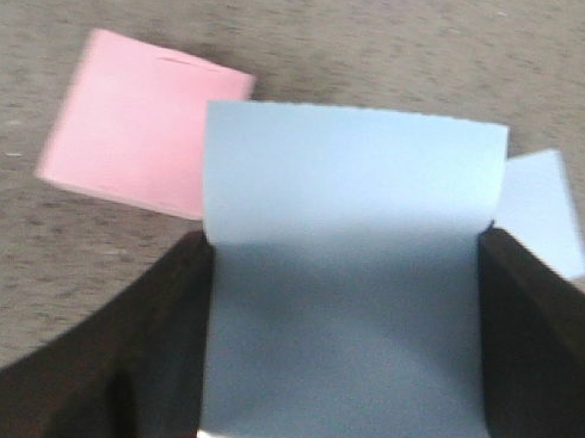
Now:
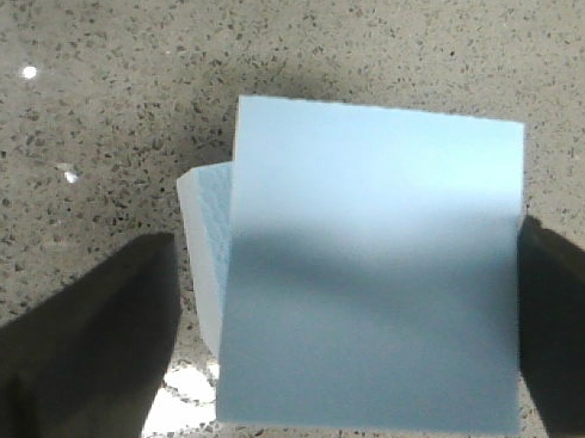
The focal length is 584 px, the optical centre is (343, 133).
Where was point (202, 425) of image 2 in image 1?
hidden
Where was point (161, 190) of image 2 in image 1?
hidden
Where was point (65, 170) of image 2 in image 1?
hidden
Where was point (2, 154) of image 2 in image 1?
hidden
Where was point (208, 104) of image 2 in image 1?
hidden
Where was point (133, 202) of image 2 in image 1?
hidden
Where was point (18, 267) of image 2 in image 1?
hidden
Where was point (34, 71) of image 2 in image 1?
hidden
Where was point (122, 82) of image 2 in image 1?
hidden
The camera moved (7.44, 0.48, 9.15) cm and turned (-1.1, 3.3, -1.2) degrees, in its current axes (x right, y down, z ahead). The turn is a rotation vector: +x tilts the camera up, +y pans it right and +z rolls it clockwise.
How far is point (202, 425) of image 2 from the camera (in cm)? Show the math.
In image 1: hidden, so can't triangulate
Depth by eye: about 21.4 cm
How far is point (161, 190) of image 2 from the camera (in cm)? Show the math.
In image 1: hidden, so can't triangulate
Depth by eye: about 22.1 cm
